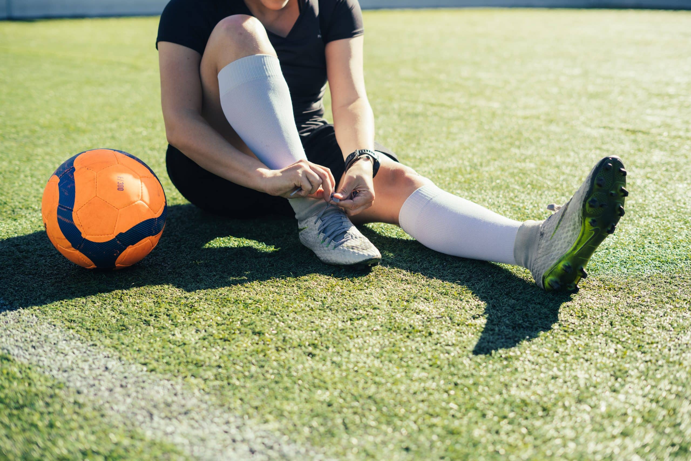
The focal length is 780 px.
What's nearer the camera in this picture, the black shorts or the soccer cleat at 574,229?
=> The soccer cleat.
I'm curious how wide the soccer cleat at 574,229 is. No need to be exact.
=> 0.1 meters.
Tell me the width of the white knee-high sock at 264,117 in the real world. No need to be exact.
=> 0.1 meters.
Judging by the image, how wide do you think the orange soccer ball is? No need to be exact.
=> 0.2 meters.
